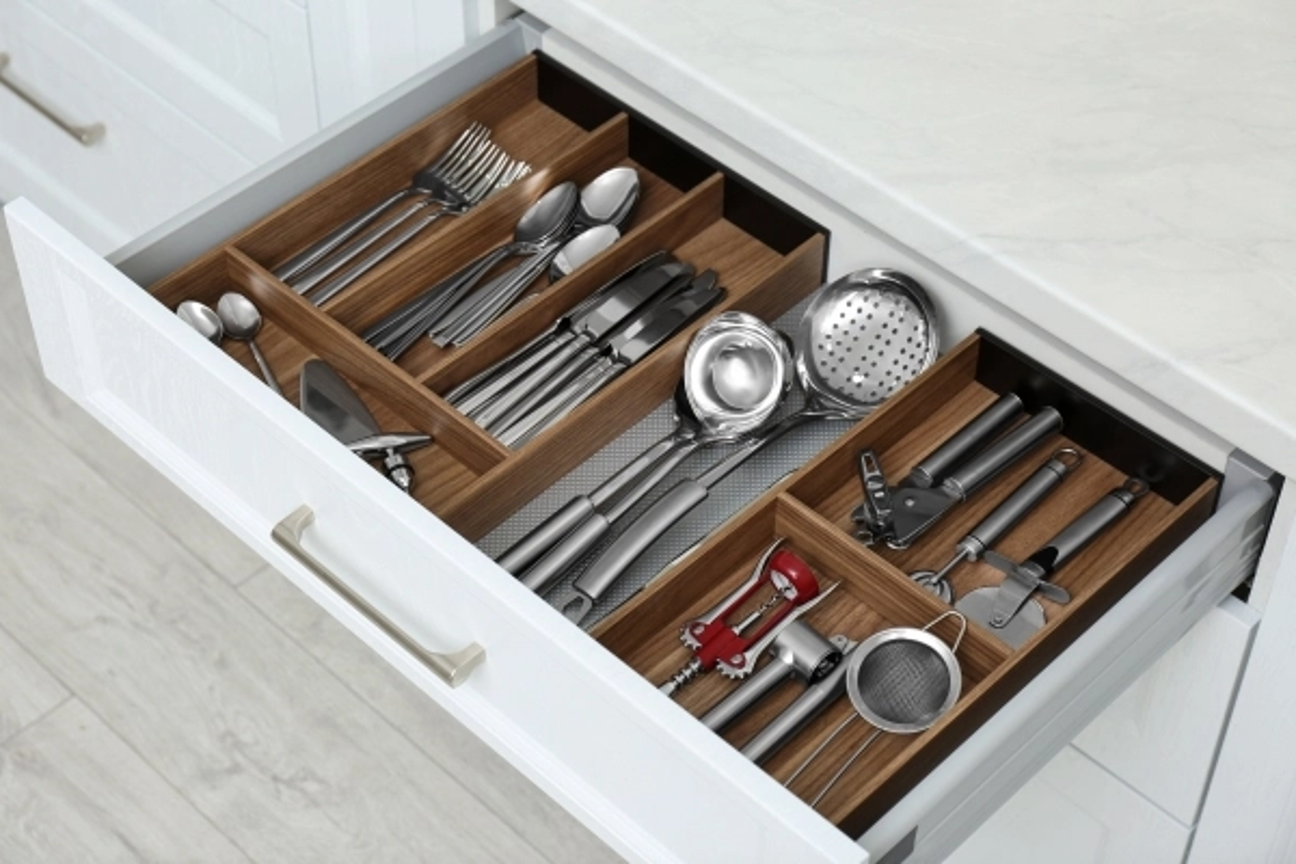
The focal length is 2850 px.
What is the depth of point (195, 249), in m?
1.959
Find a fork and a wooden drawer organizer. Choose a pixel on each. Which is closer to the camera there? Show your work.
Fork: at (411, 225), depth ~ 205.2 cm
Wooden drawer organizer: at (791, 506), depth ~ 181.7 cm
Comparison: 181.7 < 205.2
Closer to the camera: wooden drawer organizer
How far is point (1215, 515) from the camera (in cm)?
174.4
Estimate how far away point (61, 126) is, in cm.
269.6
